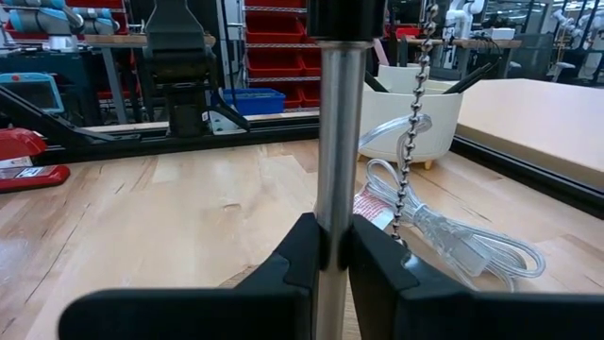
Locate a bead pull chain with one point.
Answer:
(416, 109)

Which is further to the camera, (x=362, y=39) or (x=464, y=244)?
(x=464, y=244)

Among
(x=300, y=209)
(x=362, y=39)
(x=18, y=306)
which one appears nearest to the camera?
(x=362, y=39)

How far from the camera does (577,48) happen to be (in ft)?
12.521

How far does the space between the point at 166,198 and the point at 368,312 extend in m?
0.274

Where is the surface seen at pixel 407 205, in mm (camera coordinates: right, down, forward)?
(75, 25, 222)

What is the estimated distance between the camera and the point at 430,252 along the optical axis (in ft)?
0.712

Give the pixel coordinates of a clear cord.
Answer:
[444,235]

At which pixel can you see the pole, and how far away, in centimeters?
(337, 142), 8.2 centimeters

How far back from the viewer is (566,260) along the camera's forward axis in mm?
218

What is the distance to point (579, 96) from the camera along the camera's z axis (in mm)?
730

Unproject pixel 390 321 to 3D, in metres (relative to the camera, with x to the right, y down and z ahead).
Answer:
(0.018, 0.033, 0.065)

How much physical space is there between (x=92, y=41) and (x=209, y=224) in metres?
2.052

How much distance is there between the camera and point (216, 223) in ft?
0.867

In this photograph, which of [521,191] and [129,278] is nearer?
[129,278]

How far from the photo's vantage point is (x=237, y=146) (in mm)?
443

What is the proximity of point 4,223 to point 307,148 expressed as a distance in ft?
1.068

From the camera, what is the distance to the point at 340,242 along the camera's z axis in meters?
0.092

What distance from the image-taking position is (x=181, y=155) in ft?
1.349

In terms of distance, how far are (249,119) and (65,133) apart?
25.8 cm
